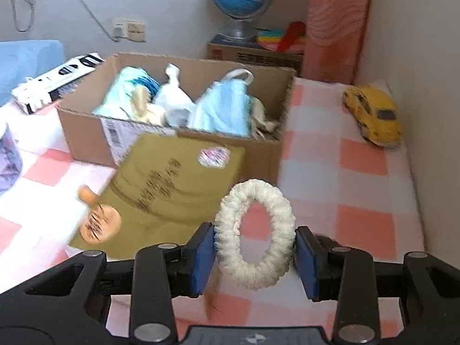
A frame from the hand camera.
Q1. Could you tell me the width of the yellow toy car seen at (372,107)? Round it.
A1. It measures about 2 inches.

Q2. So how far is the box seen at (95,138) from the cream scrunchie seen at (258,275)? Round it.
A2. Approximately 10 inches.

